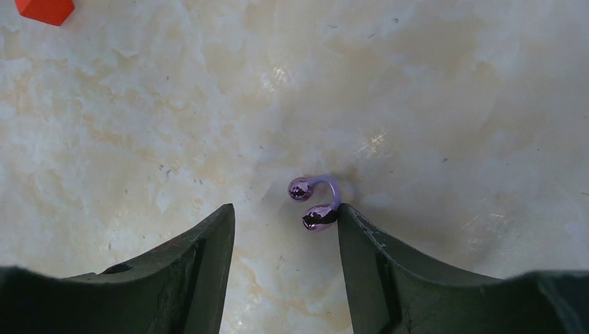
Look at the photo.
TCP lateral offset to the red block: 18.0 cm left
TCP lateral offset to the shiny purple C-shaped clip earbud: 1.7 cm right
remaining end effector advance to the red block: 15.0 cm
